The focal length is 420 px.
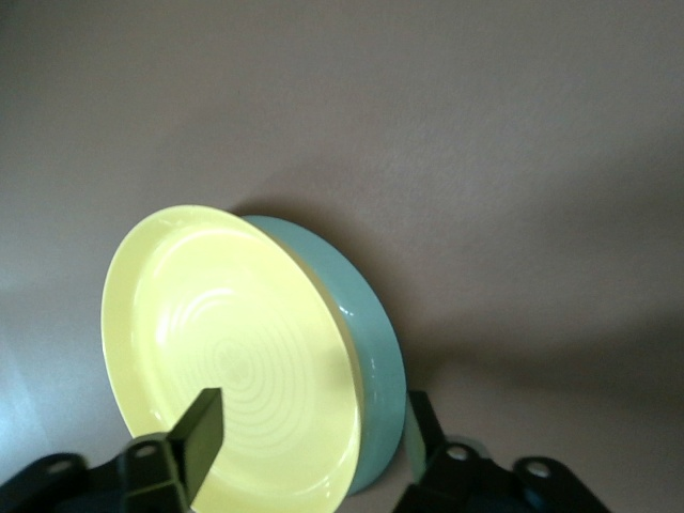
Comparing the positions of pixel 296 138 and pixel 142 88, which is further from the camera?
pixel 142 88

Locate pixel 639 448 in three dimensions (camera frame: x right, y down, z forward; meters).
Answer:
(0.119, 0.077, 0.165)

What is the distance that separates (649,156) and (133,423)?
317 millimetres

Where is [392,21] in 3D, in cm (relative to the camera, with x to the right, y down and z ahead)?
(2.2, -10.8, 18.7)

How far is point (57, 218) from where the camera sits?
1.151 feet

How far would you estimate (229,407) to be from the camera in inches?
9.92

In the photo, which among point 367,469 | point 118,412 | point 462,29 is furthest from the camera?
point 118,412

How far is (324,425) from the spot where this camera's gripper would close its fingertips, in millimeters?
59

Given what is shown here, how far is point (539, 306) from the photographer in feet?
0.575

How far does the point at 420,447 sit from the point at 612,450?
0.104 meters

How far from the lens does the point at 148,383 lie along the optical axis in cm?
27.9

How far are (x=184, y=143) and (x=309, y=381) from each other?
0.550 ft

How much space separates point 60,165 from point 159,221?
17.6 centimetres

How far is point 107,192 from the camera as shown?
31.1cm

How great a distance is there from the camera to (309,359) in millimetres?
216

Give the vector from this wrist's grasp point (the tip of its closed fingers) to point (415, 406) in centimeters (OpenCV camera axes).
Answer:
(3.4, -1.0, -2.6)

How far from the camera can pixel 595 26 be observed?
0.497 feet

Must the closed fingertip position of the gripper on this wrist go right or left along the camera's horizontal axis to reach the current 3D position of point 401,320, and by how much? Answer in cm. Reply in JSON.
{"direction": "right", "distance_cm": 3.9}

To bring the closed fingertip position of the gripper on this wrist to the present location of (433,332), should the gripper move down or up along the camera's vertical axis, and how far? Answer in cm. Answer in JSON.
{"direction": "up", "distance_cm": 2.4}

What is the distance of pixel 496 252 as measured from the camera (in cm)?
18.1

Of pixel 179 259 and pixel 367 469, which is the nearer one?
pixel 367 469

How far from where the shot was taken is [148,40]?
265mm

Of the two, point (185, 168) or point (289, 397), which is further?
point (185, 168)

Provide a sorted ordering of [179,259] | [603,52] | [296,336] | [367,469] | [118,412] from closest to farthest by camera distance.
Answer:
[603,52]
[367,469]
[296,336]
[179,259]
[118,412]

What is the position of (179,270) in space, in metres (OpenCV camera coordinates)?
(-0.102, 0.008, 0.254)

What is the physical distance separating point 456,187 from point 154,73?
0.212m

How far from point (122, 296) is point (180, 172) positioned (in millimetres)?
89
